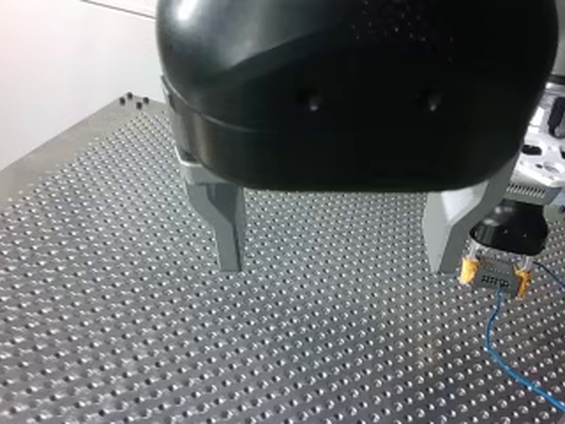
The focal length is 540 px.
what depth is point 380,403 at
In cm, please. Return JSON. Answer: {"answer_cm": 47.0}
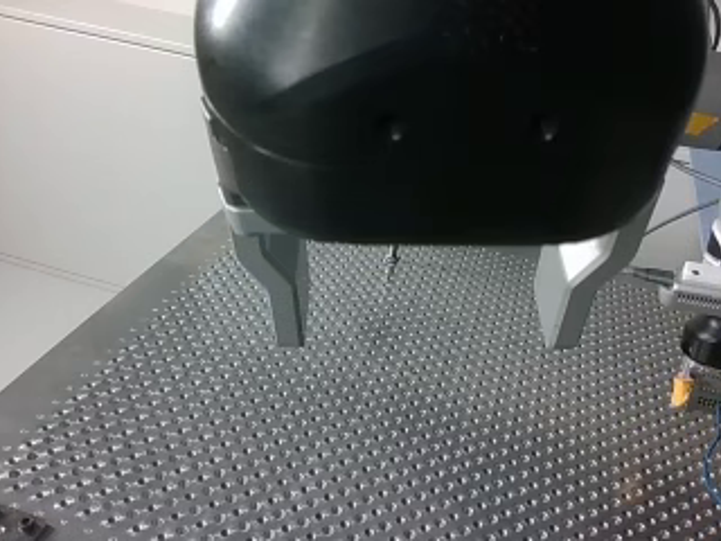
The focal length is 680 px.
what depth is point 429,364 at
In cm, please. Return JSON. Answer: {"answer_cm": 71.5}
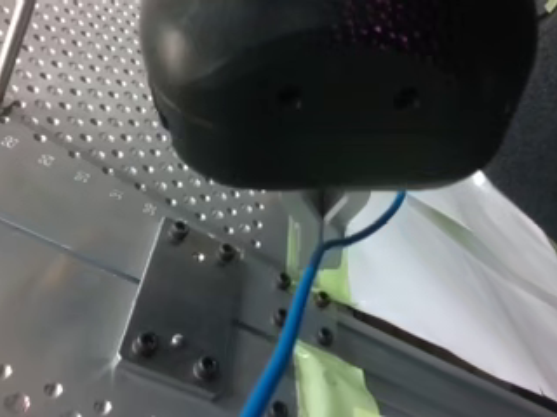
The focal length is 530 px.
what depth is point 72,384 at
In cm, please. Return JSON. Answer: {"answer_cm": 20.8}
